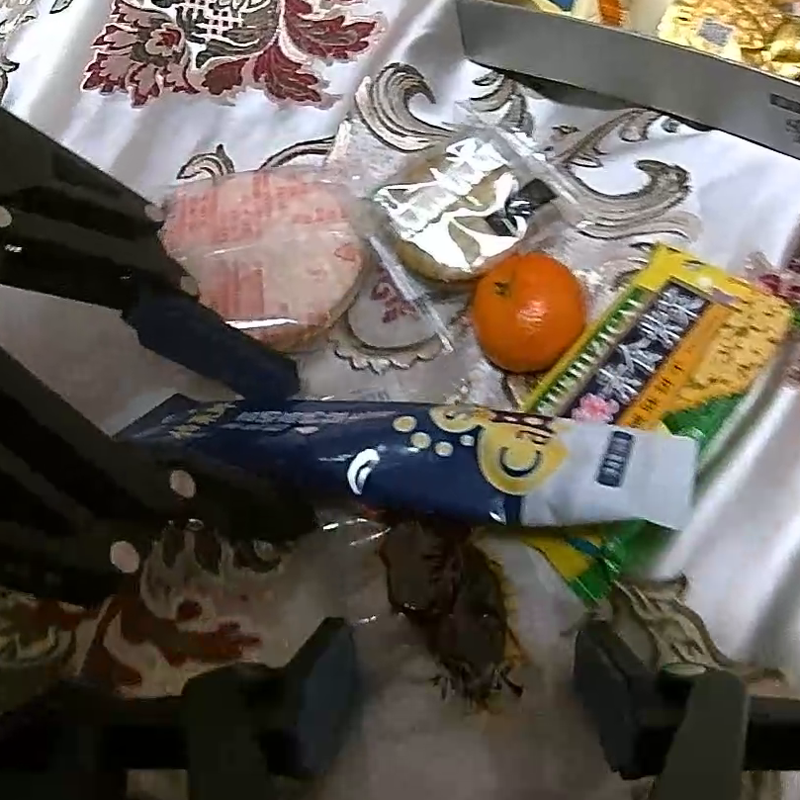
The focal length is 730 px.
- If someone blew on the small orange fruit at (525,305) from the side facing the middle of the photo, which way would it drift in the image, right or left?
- Right
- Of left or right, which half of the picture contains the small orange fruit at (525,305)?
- Right
